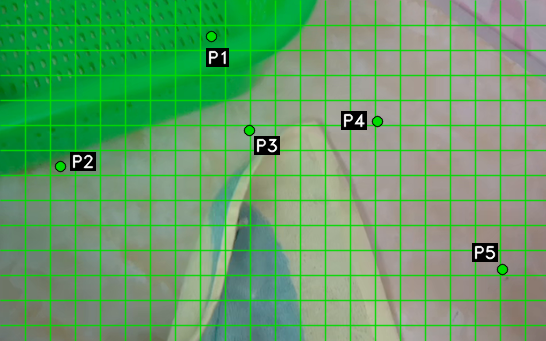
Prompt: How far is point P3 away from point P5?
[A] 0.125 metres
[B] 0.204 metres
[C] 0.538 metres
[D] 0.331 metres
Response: B

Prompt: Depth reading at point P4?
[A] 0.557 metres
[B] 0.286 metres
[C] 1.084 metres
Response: B

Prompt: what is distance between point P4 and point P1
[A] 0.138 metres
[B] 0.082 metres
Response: A

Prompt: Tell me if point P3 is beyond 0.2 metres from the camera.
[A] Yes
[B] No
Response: A

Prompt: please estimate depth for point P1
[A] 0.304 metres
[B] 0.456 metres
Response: A

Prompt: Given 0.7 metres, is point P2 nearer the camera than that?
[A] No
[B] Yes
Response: B

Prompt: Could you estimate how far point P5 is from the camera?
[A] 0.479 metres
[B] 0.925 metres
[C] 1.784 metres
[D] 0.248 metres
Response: D

